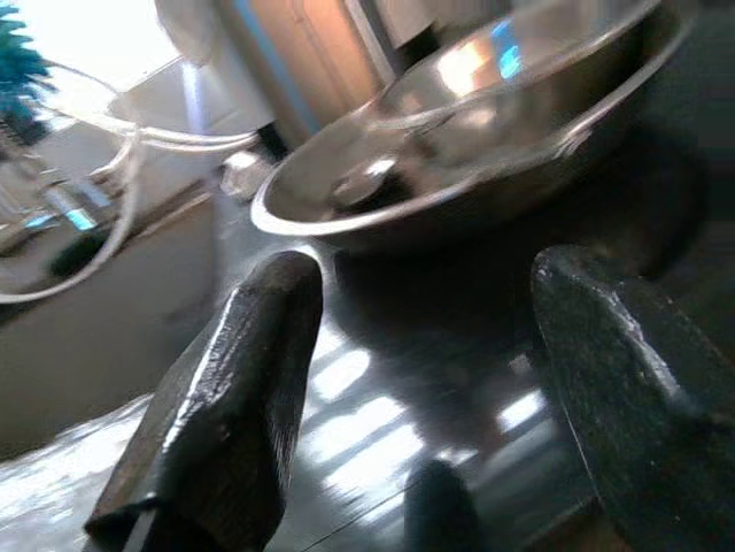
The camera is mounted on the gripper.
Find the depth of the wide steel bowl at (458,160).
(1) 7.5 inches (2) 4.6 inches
1
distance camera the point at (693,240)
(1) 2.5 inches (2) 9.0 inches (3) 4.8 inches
3
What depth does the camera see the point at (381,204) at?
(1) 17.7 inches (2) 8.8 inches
2
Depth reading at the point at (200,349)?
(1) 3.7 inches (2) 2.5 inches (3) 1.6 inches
2
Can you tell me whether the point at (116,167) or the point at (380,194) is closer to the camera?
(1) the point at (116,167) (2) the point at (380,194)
2
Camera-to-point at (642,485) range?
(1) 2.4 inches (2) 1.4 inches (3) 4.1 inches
1
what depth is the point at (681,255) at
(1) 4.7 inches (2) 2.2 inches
1
